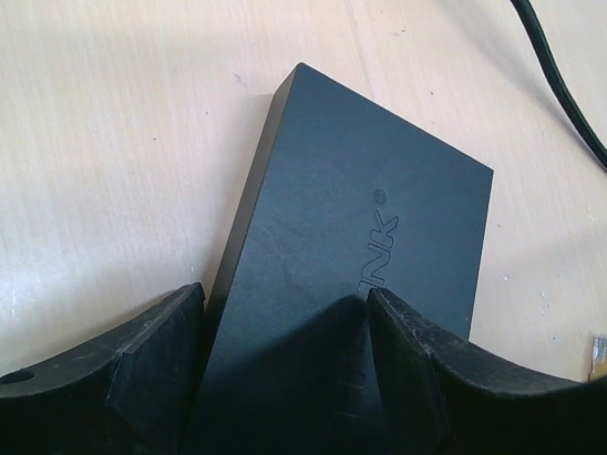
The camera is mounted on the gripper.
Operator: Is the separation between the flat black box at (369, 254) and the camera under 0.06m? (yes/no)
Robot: No.
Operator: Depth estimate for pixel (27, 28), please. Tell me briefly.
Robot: Maybe 0.142m.
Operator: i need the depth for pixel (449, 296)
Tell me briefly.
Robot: Maybe 0.163m.
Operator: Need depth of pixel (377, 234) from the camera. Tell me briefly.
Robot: I'd estimate 0.154m.
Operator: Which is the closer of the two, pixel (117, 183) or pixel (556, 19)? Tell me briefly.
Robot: Pixel (117, 183).
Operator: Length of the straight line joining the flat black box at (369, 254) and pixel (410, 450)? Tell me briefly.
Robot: Approximately 0.068m.
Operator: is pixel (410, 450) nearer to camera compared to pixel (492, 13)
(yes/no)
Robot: Yes.
